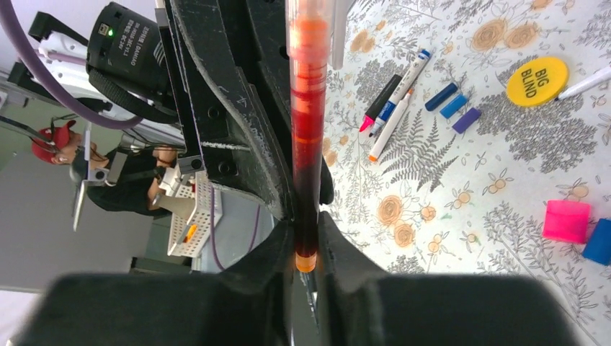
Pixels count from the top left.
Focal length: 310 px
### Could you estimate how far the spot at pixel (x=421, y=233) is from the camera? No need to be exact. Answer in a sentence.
The range from the camera to the spot at pixel (x=421, y=233) is 35cm.

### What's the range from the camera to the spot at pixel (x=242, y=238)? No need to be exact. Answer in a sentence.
Measured from the camera, the spot at pixel (x=242, y=238) is 74cm away.

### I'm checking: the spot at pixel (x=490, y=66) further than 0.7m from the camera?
nope

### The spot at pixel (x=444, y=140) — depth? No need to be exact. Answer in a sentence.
The depth of the spot at pixel (x=444, y=140) is 36cm.

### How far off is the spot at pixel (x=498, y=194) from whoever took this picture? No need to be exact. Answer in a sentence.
Relative to the camera, the spot at pixel (x=498, y=194) sits at a depth of 30cm.

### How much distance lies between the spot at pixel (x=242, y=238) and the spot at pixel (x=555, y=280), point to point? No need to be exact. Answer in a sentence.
The distance of the spot at pixel (x=242, y=238) from the spot at pixel (x=555, y=280) is about 61cm.

